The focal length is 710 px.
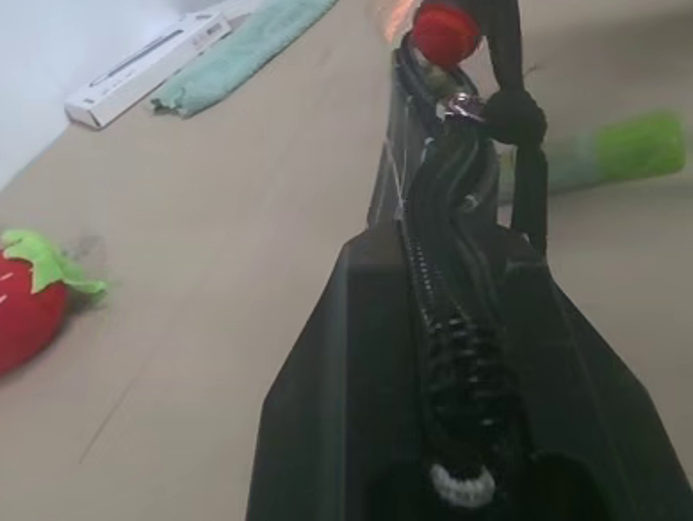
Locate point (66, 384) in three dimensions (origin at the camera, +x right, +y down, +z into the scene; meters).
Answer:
(-0.143, 0.063, 0.366)

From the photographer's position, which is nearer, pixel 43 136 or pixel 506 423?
pixel 506 423

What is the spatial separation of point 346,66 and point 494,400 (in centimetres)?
47.3

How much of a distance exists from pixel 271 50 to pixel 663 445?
0.586 meters

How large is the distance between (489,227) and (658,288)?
0.552 ft

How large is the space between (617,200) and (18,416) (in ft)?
1.003

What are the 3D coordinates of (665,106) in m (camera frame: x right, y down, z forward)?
(0.138, -0.067, 0.296)

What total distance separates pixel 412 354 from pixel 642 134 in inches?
9.55

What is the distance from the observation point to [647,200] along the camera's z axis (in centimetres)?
26.1

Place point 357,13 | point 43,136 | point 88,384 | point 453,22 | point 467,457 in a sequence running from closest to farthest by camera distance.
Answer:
1. point 467,457
2. point 453,22
3. point 88,384
4. point 357,13
5. point 43,136

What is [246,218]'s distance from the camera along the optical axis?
40.6 cm

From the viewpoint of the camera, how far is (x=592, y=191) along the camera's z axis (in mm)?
280

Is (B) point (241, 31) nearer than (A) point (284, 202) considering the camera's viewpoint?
No

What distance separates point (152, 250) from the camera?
43.2 cm

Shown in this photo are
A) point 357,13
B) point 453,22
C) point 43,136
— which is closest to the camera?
point 453,22

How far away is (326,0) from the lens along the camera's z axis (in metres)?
0.636

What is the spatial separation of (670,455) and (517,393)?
0.046 feet

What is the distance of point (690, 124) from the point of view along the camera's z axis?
280 millimetres

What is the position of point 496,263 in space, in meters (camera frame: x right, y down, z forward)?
(0.016, 0.000, 0.077)

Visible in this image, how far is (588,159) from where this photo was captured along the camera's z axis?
28.0 centimetres

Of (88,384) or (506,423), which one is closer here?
(506,423)

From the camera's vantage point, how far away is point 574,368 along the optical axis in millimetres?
65

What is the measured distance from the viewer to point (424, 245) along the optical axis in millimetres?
80
